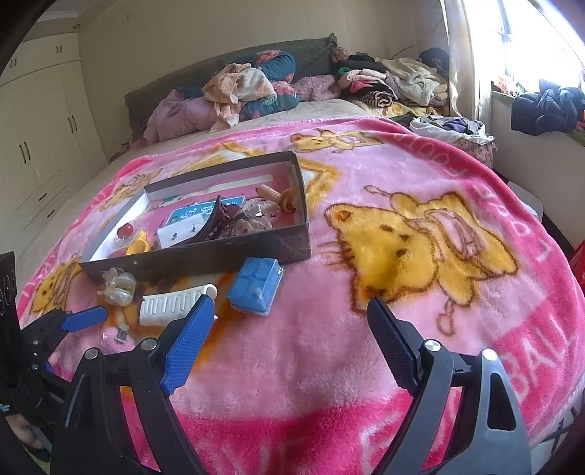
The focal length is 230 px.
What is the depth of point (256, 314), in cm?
17.5
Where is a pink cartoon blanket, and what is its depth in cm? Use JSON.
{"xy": [295, 390], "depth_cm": 12.4}
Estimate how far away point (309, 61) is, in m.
1.50
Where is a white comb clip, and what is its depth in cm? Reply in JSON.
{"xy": [159, 309], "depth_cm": 15.6}
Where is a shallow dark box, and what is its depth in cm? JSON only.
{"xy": [287, 244], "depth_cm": 19.4}
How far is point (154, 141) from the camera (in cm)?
133.1
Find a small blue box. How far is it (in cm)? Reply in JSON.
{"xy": [252, 292], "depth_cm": 16.2}
